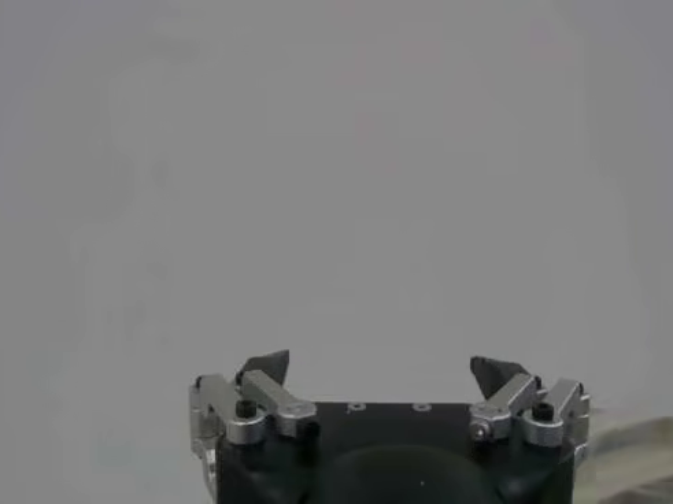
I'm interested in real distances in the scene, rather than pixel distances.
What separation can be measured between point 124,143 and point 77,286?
0.163 meters

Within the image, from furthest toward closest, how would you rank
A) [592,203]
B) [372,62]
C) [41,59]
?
[592,203] → [372,62] → [41,59]

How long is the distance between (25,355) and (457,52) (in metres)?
0.613

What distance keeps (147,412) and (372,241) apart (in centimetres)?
33.5

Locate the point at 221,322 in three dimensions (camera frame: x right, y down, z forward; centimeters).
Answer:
(-13.5, 8.3, 53.8)

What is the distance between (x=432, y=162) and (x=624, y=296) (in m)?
0.371

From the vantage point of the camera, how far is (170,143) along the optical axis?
19.77 inches

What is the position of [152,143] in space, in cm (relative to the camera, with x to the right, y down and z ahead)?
(-19.9, -11.8, 49.8)

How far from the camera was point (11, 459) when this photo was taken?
50.7 cm

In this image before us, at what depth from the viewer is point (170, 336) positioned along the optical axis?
1.727ft

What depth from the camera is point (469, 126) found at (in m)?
0.581

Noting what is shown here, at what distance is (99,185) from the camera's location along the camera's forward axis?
0.492 meters

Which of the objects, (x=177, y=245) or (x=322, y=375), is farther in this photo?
(x=322, y=375)

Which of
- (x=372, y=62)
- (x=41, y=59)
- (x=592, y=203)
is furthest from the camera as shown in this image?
(x=592, y=203)

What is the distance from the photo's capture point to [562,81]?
60.0 cm

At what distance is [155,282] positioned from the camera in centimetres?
51.6

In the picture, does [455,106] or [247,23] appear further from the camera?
[455,106]

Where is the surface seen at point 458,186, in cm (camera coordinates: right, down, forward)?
(16.1, -8.5, 58.8)

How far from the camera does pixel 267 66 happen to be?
51.8 centimetres

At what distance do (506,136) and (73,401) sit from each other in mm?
618

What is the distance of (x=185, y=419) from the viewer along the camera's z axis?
1.778ft

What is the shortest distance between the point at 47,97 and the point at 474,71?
49.0cm

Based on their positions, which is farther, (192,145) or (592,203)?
(592,203)
